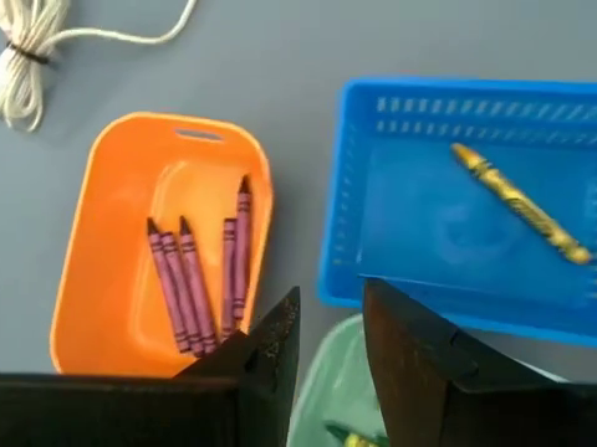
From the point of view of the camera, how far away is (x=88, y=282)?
0.229 m

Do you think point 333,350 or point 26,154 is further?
point 26,154

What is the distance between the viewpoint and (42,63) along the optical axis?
287 millimetres

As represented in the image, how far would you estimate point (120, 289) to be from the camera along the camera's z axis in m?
0.254

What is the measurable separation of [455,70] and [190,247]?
0.199 m

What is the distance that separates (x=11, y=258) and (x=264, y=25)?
0.828 ft

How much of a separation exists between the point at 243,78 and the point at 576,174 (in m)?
0.210

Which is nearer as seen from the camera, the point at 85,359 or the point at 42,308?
the point at 85,359

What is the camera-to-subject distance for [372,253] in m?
0.244

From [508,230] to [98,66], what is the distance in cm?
30.1

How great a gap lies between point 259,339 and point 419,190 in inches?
7.69

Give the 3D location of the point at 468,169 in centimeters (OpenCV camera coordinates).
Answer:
(9.9, -3.1, 23.8)

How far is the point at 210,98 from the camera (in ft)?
0.907

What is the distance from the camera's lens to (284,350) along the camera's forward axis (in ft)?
0.220

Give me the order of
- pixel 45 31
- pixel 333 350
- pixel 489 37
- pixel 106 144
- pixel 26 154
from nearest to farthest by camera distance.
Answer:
pixel 333 350 < pixel 106 144 < pixel 489 37 < pixel 45 31 < pixel 26 154

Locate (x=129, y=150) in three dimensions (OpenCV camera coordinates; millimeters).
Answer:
(-101, -43, 236)

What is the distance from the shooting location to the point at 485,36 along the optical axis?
247 mm

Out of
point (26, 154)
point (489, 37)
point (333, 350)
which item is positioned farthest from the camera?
point (26, 154)

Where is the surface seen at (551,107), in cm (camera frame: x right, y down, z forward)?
(12.0, -5.5, 19.4)

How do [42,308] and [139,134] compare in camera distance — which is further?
[42,308]

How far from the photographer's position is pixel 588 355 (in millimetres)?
221

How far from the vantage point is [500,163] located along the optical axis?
0.237 metres

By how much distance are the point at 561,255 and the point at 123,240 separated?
0.257 meters
